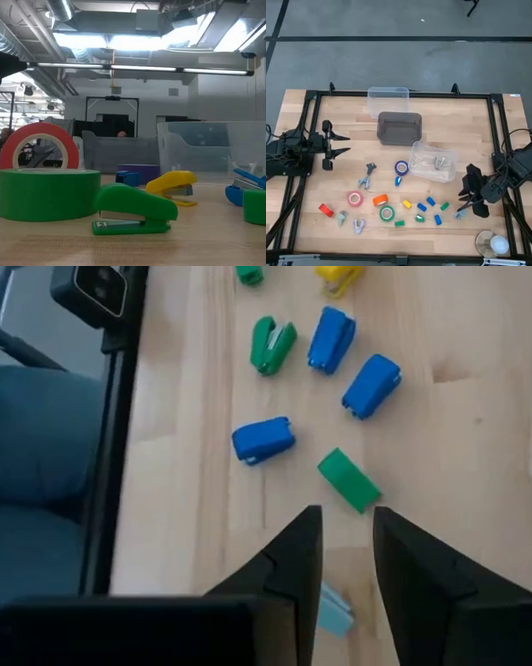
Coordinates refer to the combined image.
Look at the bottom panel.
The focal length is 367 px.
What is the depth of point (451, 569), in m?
0.068
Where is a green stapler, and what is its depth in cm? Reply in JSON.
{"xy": [350, 479], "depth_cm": 21.1}
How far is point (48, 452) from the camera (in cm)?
59.8
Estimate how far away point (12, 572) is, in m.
0.527
